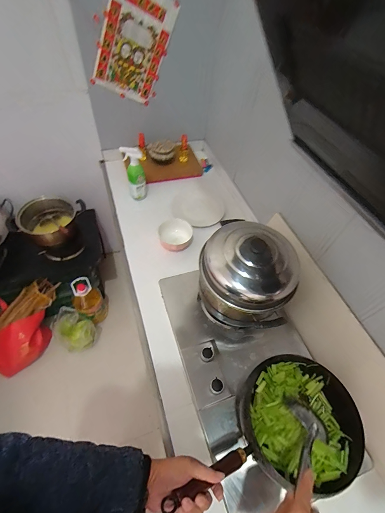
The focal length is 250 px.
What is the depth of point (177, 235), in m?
0.995
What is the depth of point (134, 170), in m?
1.101
